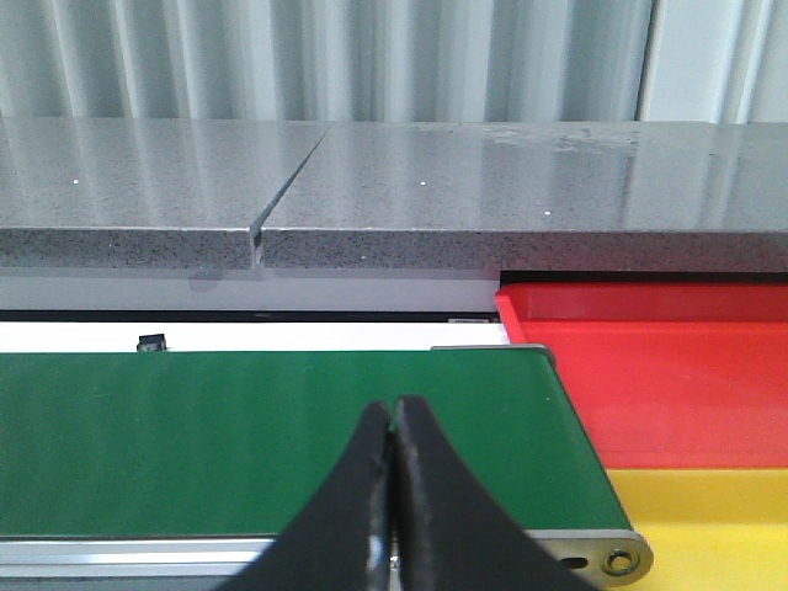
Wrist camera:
How much should the claw move across and up or down to aim at the yellow plastic tray at (712, 523)? In mm, please. 174 mm right / 173 mm down
Do I correct left or right to get aligned with the red plastic tray at (674, 368)? Right
